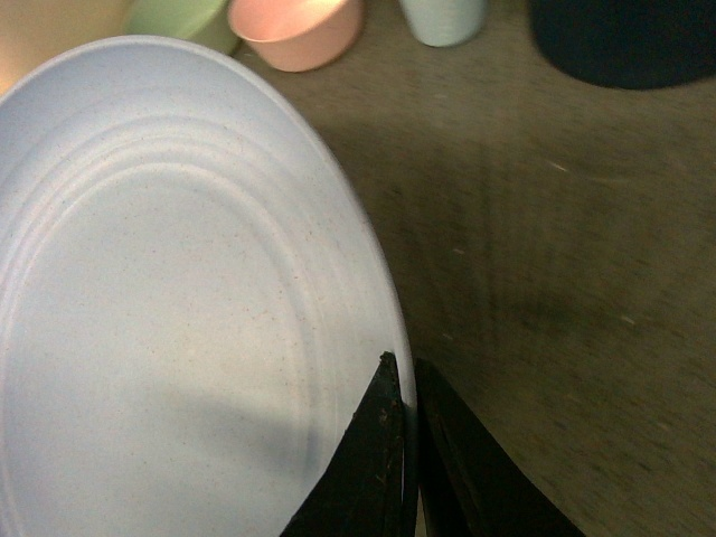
**Question:** I need to know which of point (44, 247) and point (437, 271) is farther from the camera.
(A) point (44, 247) (B) point (437, 271)
**Answer:** B

**Question:** Estimate the camera's range to point (218, 233).
(A) 13.8 cm (B) 21.4 cm
**Answer:** A

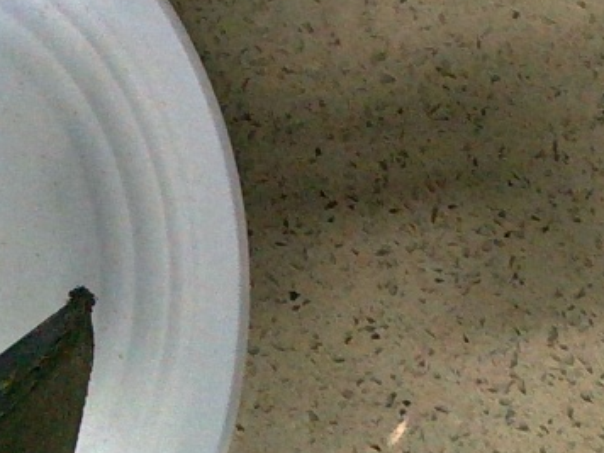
**Question:** Estimate the camera's range to point (219, 170).
(A) 13.8 cm (B) 7.0 cm (C) 27.5 cm (D) 3.5 cm
**Answer:** A

